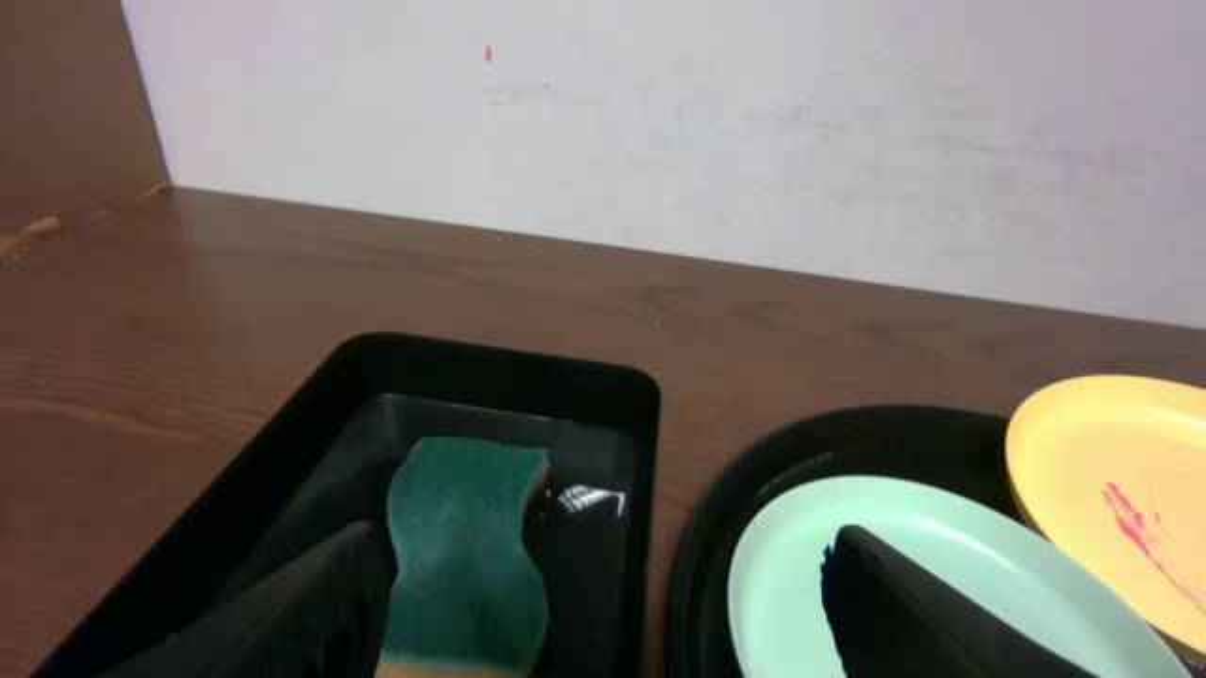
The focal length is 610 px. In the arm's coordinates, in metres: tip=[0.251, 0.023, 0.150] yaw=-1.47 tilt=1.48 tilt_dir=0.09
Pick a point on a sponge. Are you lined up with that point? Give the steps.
Sponge: pixel (466, 548)
Spot straight below the gripper: below the picture
Error right in the picture ≈ -0.045 m
Error up in the picture ≈ 0.109 m
Picture right, in the arm's axes = (cos(yaw), sin(yaw)) = (cos(-1.47), sin(-1.47)) = (0.101, -0.995)
Picture up, in the arm's axes = (-sin(yaw), cos(yaw)) = (0.995, 0.101)
Move = error right × picture right + error up × picture up = -0.045 × (0.101, -0.995) + 0.109 × (0.995, 0.101) = (0.104, 0.056) m
New position = tip + move = (0.251, 0.023) + (0.104, 0.056) = (0.355, 0.079) m
Distance to move = √(0.104² + 0.056²) = 0.118 m
Lined up (within 0.02 m)? 0.118 ≥ 0.02, so no
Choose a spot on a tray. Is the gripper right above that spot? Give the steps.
Tray: pixel (603, 385)
Spot straight below the gripper: below the picture
Error right in the picture ≈ 0.012 m
Error up in the picture ≈ 0.233 m
Picture right, in the arm's axes = (cos(yaw), sin(yaw)) = (cos(-1.47), sin(-1.47)) = (0.101, -0.995)
Picture up, in the arm's axes = (-sin(yaw), cos(yaw)) = (0.995, 0.101)
Move = error right × picture right + error up × picture up = 0.012 × (0.101, -0.995) + 0.233 × (0.995, 0.101) = (0.233, 0.012) m
New position = tip + move = (0.251, 0.023) + (0.233, 0.012) = (0.484, 0.035) m
Distance to move = √(0.233² + 0.012²) = 0.233 m
Lined up (within 0.02 m)? 0.233 ≥ 0.02, so no
